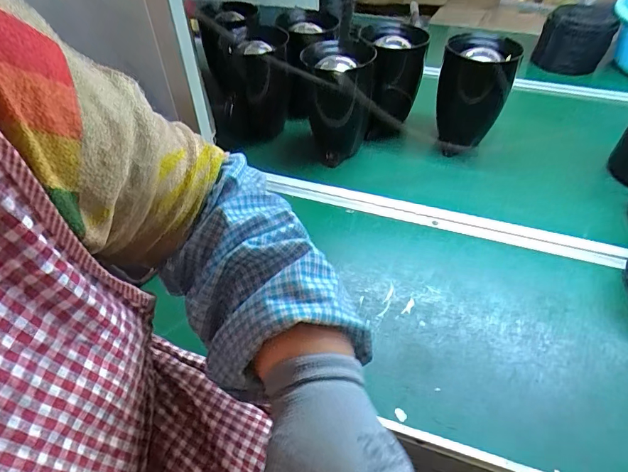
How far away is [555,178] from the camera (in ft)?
2.721

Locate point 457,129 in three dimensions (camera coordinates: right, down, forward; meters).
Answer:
(0.314, -0.235, 0.913)

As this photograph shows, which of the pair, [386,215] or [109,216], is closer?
[109,216]

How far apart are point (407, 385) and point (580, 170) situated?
2.043ft

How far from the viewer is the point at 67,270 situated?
0.715 ft

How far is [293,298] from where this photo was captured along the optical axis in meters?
0.254

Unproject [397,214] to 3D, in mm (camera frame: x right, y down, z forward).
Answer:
(139, -36, 693)

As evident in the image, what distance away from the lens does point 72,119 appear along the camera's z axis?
230 mm

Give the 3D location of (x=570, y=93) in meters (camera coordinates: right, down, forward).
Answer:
(0.580, -0.322, 0.940)

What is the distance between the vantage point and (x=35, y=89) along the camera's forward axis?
21.2 centimetres

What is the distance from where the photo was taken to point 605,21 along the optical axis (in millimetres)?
1048

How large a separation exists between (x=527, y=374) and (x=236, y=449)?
357mm

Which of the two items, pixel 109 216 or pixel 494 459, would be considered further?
pixel 494 459

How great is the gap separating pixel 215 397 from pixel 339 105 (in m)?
0.556

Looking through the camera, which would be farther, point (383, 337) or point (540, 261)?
point (540, 261)

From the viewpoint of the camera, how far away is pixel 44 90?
0.216 m

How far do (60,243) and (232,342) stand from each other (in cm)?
11.1

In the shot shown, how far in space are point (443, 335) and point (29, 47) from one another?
0.508 meters

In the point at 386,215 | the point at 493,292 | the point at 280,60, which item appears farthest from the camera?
the point at 280,60

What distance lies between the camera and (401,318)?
0.559m

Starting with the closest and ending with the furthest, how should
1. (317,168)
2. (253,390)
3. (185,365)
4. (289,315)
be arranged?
(289,315)
(253,390)
(185,365)
(317,168)

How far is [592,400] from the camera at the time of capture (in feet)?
1.579

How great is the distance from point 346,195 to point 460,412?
39.2 cm
